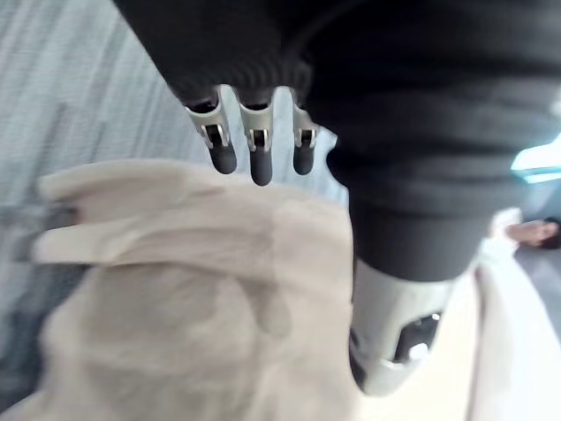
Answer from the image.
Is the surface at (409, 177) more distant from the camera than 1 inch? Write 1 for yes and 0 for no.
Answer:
1
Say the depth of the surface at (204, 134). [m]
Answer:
~0.149 meters
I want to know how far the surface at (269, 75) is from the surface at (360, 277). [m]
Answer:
~0.061 meters
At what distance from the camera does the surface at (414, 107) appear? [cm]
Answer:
~4.8 centimeters
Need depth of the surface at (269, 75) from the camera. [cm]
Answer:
~7.7 centimeters
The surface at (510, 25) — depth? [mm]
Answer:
~41 millimeters
